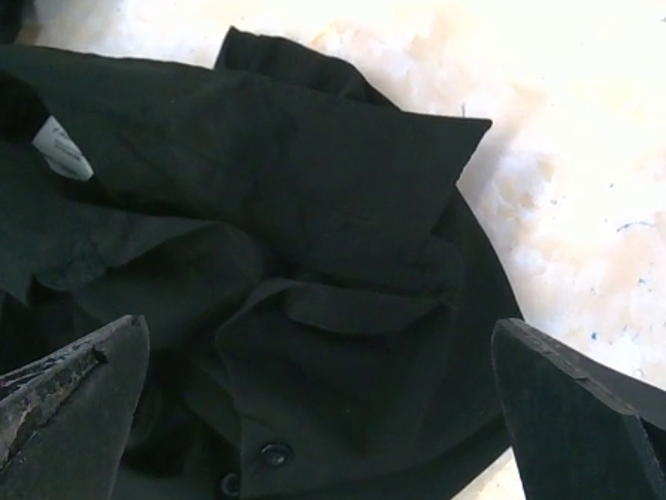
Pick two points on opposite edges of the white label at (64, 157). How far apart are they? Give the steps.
Real size: about 3.0 cm
Endpoints: (42, 128), (80, 179)
Size in the image = sqrt((80 - 42)^2 + (179 - 128)^2) = 64 px
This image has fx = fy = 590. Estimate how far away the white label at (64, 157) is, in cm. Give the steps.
Depth = focal length * real size / size in the image = 590 * 3.0 / 64 = 27.7 cm
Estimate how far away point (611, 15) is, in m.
0.303
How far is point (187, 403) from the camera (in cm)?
25.6
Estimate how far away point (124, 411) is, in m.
0.134
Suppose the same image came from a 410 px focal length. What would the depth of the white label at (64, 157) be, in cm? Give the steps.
Depth = focal length * real size / size in the image = 410 * 3.0 / 64 = 19.2 cm
